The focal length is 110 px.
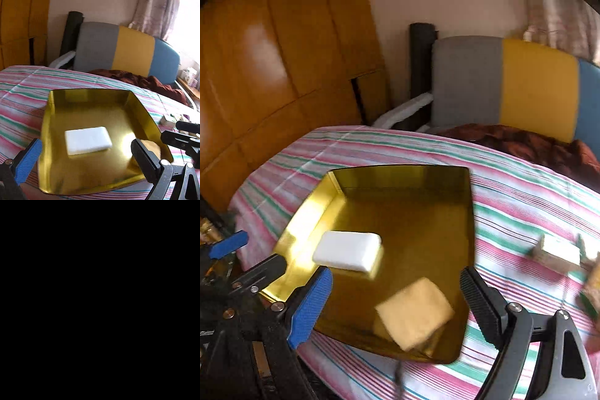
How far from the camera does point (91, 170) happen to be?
0.183 m

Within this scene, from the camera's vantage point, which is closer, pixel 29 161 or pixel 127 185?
pixel 29 161

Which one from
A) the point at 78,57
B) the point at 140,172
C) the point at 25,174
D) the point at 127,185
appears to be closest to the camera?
the point at 25,174

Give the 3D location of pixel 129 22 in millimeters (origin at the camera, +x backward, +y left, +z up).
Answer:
(-970, -376, 914)

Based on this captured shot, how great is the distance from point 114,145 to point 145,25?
1.270 m

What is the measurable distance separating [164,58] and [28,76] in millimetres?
1201

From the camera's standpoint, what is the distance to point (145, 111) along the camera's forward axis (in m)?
0.299

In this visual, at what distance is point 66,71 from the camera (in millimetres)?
540

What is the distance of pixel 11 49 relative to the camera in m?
0.603

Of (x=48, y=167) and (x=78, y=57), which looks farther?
(x=78, y=57)

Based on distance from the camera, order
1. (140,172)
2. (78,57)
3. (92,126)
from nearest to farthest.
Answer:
(140,172)
(92,126)
(78,57)

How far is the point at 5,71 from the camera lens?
0.461m

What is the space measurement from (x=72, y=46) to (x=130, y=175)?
1179 millimetres

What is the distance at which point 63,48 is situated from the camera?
3.393ft

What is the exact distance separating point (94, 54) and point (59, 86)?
27.38 inches

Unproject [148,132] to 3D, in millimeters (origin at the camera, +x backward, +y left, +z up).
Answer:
(-277, -146, -92)

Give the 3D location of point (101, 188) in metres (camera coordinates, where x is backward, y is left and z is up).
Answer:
(-0.154, -0.009, -0.169)

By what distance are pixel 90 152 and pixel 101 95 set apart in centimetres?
19.3

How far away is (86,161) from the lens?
196 millimetres

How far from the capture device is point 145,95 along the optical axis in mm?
493

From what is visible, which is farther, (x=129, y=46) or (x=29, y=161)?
(x=129, y=46)

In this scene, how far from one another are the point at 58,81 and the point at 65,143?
0.989 feet

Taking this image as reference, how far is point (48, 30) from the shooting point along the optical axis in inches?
41.73
